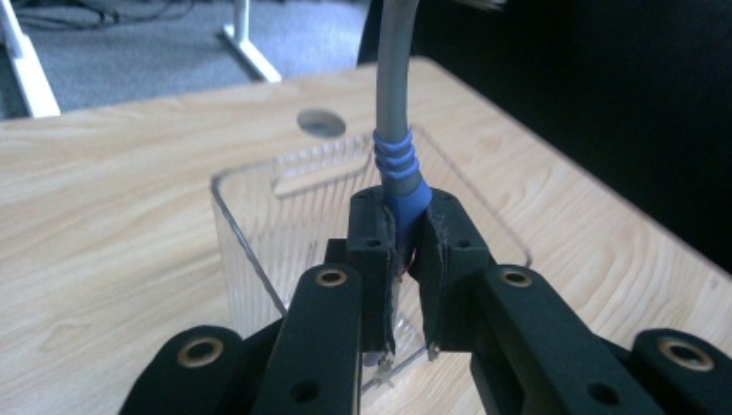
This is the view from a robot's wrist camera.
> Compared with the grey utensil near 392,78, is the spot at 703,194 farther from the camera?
yes
